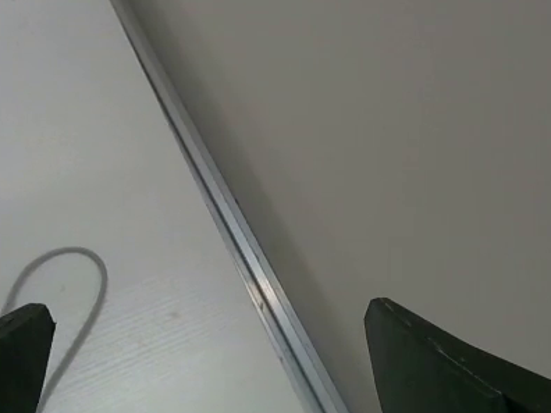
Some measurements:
(1) Which is at less depth: the point at column 425, row 237 or the point at column 4, row 187?
Solution: the point at column 425, row 237
(2) is the point at column 412, row 335 nearer to camera compared to the point at column 82, row 187
Solution: yes
(3) distance from camera to the point at column 228, row 312? Measure in metres.
Solution: around 0.449 meters
